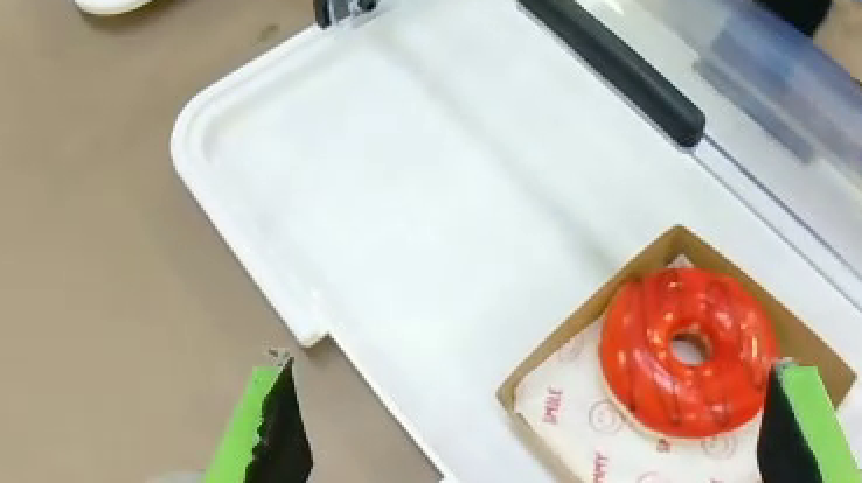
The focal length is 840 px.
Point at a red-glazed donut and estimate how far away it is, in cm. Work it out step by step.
Pixel: (683, 400)
Edges: (689, 269), (689, 437)
Span in pixels = 437 - 269 = 168 px
True span: about 8.7 cm
Depth = focal length * true span / span in pixels = 840 * 8.7 / 168 = 43.5 cm
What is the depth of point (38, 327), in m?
0.438
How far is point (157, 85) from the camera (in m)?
0.537
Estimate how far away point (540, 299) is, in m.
0.461
